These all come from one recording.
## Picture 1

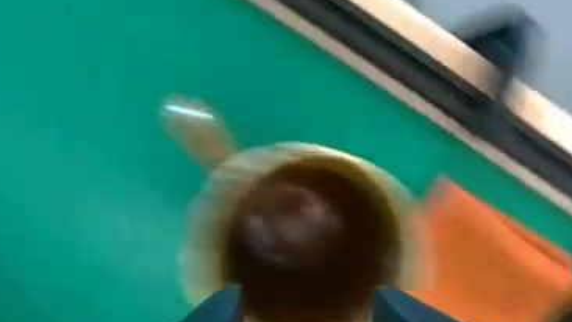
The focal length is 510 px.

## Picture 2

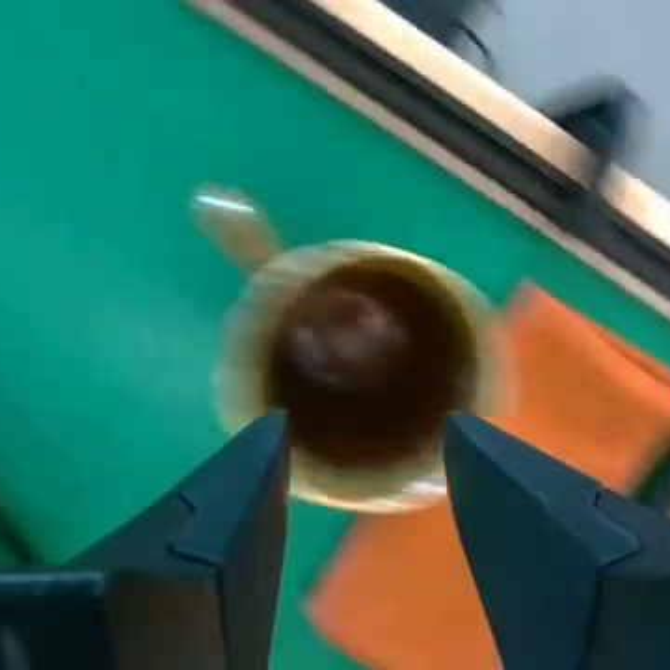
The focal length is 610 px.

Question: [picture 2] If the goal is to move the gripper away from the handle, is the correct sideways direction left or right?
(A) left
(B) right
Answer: B

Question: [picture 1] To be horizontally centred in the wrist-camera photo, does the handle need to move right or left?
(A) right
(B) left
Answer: A

